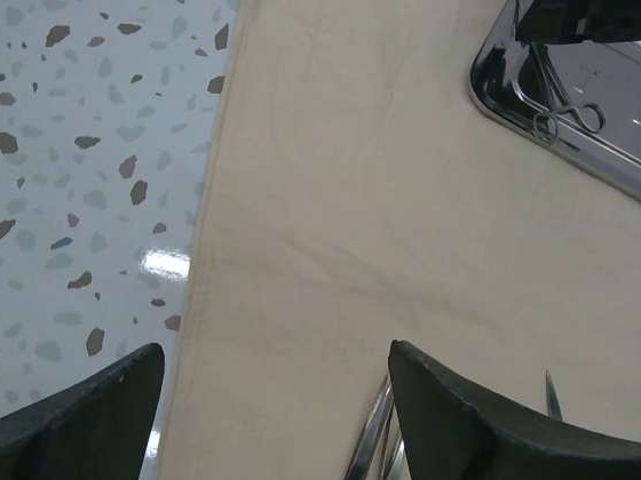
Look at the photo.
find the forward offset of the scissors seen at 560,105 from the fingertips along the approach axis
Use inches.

Approx. 11.2 inches.

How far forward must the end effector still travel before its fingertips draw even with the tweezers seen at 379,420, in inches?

2.3 inches in the pointing direction.

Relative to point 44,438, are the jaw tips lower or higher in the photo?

The jaw tips are higher in the photo.

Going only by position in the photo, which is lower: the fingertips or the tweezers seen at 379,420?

The tweezers seen at 379,420 is lower in the photo.

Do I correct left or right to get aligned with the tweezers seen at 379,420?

From what I can see, right.

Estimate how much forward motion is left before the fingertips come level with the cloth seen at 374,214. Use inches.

About 7.6 inches, forward only.

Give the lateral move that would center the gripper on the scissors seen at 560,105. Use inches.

Probably 9.3 inches to the right.

